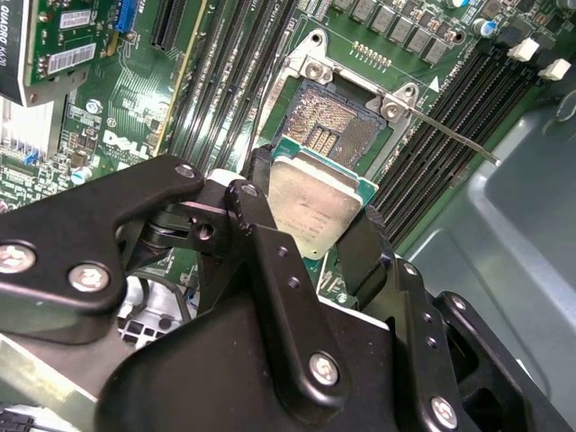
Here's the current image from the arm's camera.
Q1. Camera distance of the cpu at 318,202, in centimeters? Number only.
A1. 14.9

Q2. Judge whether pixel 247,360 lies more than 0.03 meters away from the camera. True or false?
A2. true

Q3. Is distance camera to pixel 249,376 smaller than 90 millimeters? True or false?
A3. true

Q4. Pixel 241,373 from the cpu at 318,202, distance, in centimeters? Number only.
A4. 9.5

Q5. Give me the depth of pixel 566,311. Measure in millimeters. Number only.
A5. 137

